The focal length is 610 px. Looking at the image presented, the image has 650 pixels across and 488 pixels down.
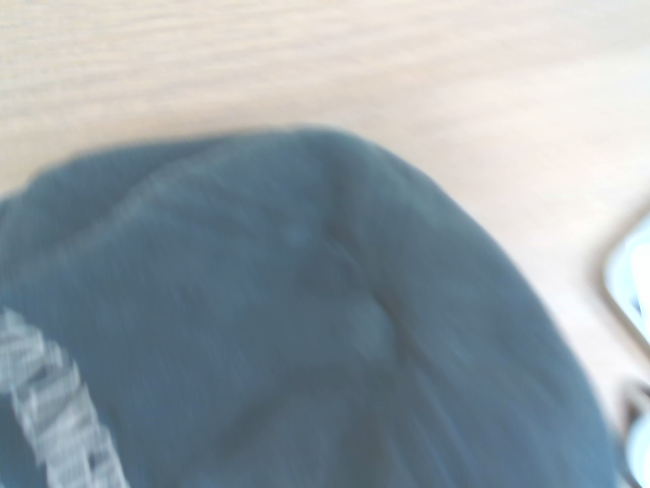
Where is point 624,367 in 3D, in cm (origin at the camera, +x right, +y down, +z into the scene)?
(12.2, 5.3, 25.4)

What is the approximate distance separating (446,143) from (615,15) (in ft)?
0.329

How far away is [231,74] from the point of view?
0.266 meters

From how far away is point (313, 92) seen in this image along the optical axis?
268mm

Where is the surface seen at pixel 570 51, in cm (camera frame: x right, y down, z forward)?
(10.9, -8.3, 27.8)

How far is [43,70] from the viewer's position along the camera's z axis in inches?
10.22

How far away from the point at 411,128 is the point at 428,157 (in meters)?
0.014

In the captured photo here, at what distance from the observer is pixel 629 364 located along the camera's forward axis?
25.5 cm

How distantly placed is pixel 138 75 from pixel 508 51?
16.1 centimetres

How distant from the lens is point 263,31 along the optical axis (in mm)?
269

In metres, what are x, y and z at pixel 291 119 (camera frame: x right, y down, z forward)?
(-0.015, -0.051, 0.266)

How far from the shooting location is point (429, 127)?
269 millimetres

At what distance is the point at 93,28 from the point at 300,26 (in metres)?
0.087

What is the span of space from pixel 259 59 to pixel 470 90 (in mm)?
93

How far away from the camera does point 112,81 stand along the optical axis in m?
0.261

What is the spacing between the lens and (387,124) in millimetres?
268

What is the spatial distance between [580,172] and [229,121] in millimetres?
152

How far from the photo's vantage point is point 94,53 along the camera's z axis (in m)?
0.262
